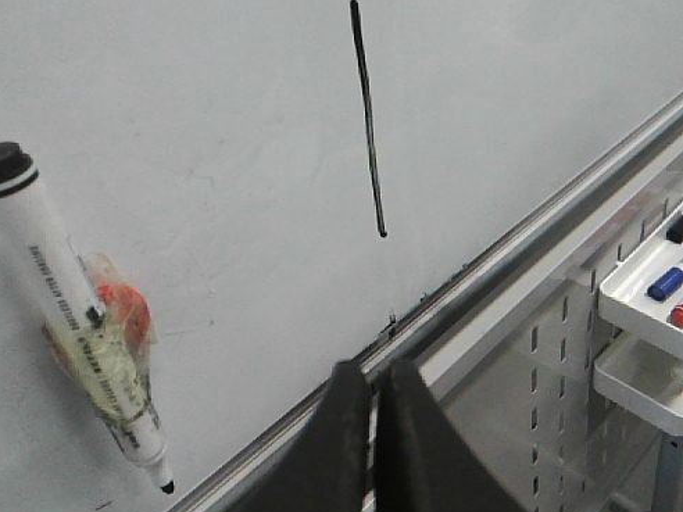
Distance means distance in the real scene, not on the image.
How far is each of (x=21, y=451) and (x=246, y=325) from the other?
86 mm

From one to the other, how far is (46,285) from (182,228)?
0.190 ft

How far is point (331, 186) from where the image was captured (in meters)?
0.280

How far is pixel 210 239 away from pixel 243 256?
1.8 cm

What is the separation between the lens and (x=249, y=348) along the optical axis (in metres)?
0.281

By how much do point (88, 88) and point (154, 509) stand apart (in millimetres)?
166

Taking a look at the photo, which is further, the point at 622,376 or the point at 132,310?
the point at 622,376

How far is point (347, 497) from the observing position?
7.5 cm

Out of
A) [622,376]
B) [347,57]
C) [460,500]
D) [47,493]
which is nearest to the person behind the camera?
[460,500]

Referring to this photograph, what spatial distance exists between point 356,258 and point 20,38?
6.48 inches

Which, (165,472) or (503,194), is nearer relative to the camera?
(165,472)

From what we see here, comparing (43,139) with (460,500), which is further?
(43,139)

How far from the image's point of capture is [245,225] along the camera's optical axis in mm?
257

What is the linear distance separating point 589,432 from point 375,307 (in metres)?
0.394

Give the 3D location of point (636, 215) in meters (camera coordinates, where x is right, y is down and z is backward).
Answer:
(0.236, -0.032, -0.539)

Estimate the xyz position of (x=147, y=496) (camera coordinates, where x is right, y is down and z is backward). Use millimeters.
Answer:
(-73, 91, -273)

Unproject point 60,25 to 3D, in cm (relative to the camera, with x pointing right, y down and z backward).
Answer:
(-7.7, -6.3, -18.9)

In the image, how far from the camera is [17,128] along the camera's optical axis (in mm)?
191

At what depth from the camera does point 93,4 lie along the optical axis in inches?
7.58

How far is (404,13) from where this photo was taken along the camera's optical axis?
27.4 centimetres

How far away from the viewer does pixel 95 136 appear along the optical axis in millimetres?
207

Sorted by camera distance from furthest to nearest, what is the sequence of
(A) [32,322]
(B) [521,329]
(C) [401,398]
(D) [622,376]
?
(D) [622,376] > (B) [521,329] > (A) [32,322] > (C) [401,398]

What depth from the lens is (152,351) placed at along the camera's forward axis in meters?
0.248
